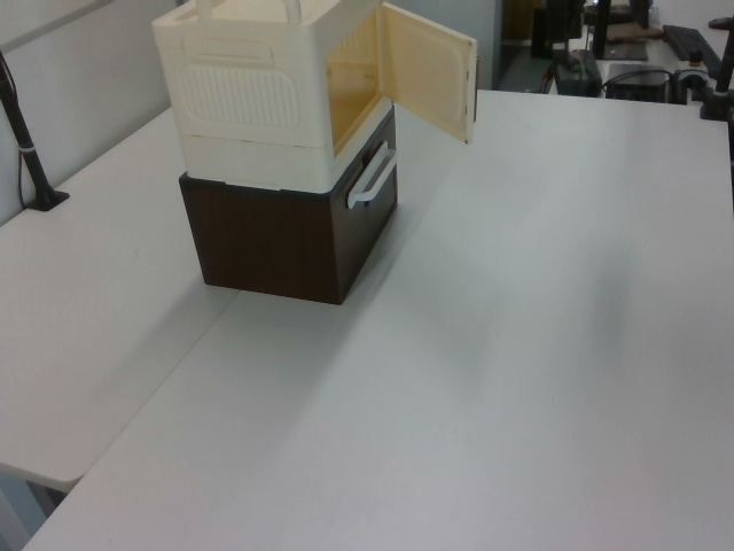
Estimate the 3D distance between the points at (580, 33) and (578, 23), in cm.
1.7
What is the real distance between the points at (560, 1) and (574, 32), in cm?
14.4
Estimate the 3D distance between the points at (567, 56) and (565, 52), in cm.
0.7
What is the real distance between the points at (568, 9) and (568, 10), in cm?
0.3
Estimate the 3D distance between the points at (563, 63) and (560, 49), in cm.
2.6
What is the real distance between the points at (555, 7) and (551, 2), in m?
0.009
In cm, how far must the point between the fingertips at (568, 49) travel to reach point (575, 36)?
4.4
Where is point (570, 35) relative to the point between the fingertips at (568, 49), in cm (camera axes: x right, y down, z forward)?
1.2, -3.2, 2.8
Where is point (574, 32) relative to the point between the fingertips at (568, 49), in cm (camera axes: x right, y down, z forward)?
1.6, -3.4, 2.3
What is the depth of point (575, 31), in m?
1.086
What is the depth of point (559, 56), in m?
1.021
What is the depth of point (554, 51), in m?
1.016
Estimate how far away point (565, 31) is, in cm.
98.5
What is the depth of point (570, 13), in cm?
99.2
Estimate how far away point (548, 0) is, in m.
0.964
